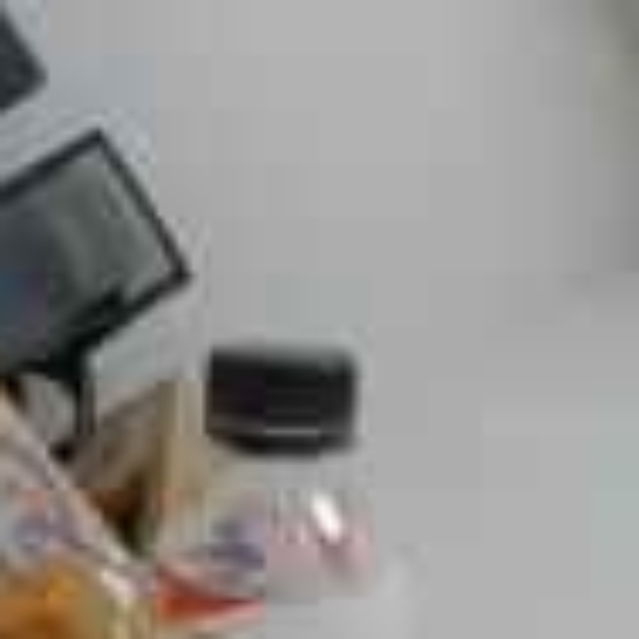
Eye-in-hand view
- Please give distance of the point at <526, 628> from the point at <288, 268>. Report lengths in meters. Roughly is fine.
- 1.15m
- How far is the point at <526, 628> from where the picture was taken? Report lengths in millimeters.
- 878mm
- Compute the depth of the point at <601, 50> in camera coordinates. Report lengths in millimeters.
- 1701mm
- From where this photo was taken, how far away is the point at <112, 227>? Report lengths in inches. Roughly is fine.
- 44in
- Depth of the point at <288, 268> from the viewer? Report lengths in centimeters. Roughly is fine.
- 170cm
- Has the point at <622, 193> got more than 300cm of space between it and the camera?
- No
